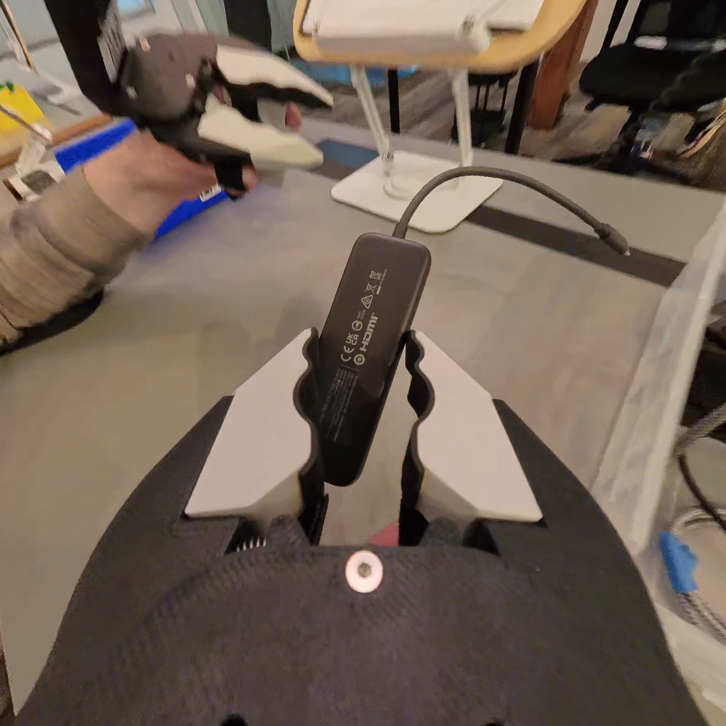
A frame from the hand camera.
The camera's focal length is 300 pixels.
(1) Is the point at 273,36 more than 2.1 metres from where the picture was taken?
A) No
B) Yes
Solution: B
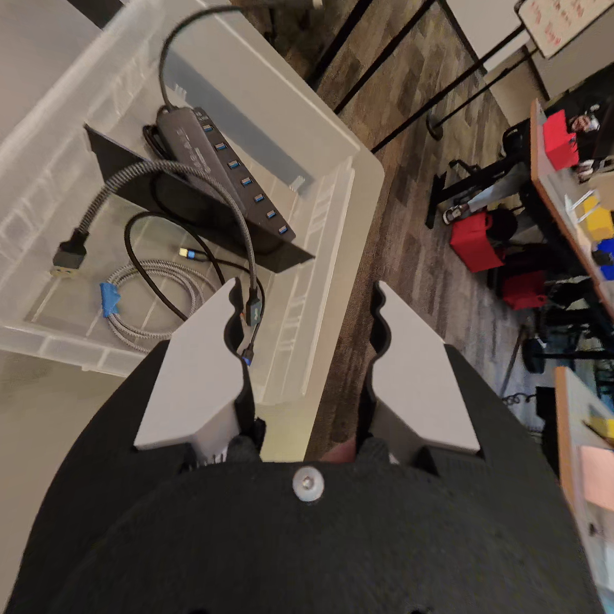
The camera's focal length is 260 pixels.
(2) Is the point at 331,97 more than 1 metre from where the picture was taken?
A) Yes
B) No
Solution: A
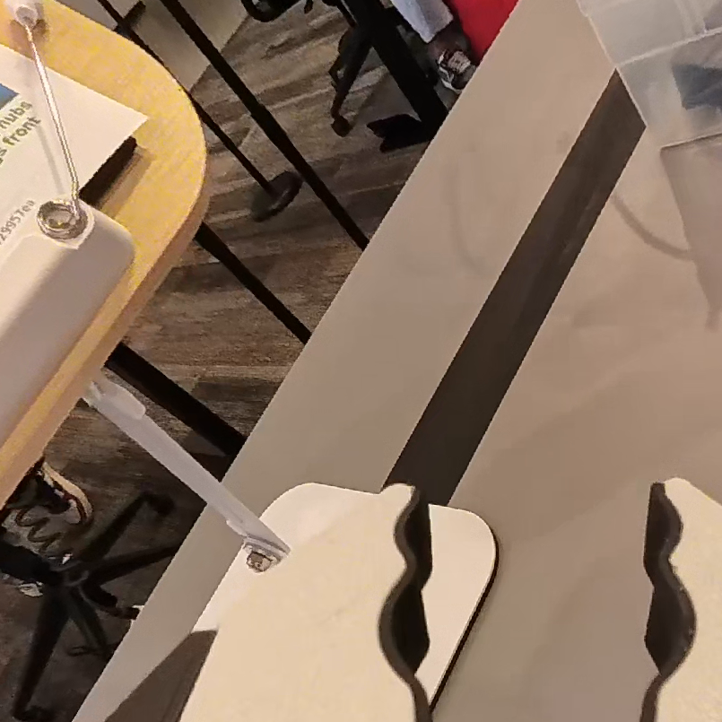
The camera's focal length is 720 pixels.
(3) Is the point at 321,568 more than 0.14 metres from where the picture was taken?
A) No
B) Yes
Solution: A
